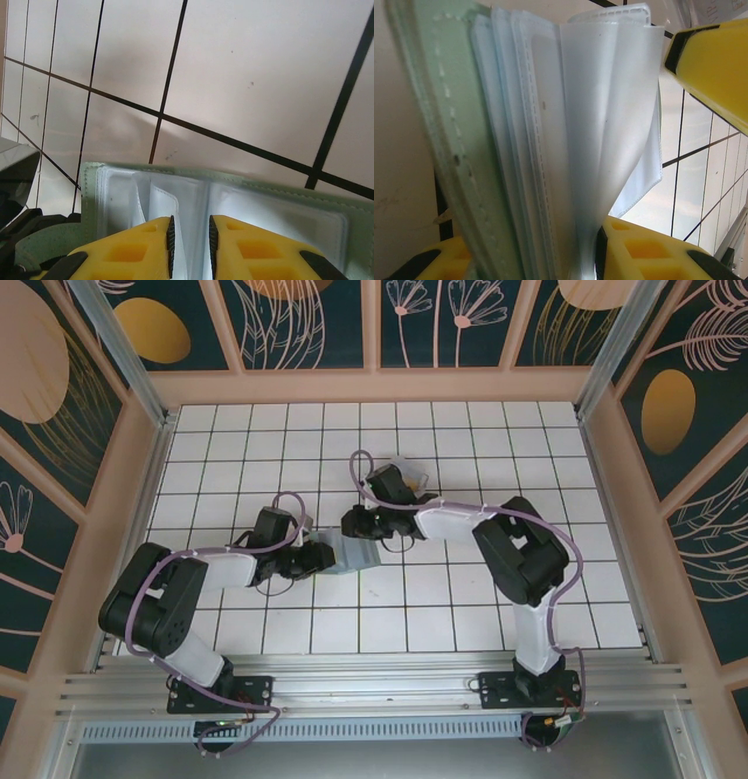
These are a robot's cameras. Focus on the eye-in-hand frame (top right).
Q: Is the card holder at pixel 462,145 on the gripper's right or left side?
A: left
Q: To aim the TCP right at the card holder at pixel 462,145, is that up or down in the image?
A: up
